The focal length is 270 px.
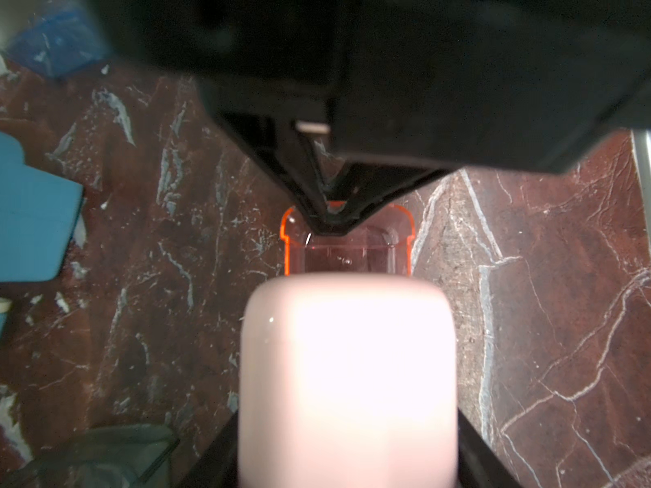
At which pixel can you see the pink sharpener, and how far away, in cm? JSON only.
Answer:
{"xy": [349, 371], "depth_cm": 6.1}

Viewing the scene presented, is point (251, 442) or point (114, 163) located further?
point (114, 163)

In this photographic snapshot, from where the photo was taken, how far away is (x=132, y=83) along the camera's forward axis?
0.542 feet

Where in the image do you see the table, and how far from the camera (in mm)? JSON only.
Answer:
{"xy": [548, 295], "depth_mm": 133}

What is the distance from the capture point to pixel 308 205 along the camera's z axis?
10.1 centimetres

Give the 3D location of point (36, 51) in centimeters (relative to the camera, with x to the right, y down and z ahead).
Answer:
(-14.9, -9.3, 15.3)

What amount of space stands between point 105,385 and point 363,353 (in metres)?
0.153

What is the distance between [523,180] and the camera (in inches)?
5.53

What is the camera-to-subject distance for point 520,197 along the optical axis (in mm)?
139

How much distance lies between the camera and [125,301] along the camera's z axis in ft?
0.497

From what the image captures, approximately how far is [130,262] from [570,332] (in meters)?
0.231

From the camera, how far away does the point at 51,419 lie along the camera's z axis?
148mm

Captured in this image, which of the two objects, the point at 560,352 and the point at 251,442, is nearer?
the point at 251,442

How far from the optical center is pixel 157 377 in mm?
146

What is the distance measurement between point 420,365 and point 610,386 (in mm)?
142

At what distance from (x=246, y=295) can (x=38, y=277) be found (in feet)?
0.322

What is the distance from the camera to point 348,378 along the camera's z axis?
0.061 metres

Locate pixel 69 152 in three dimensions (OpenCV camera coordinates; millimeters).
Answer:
(-141, -48, 164)

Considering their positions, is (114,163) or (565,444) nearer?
(565,444)
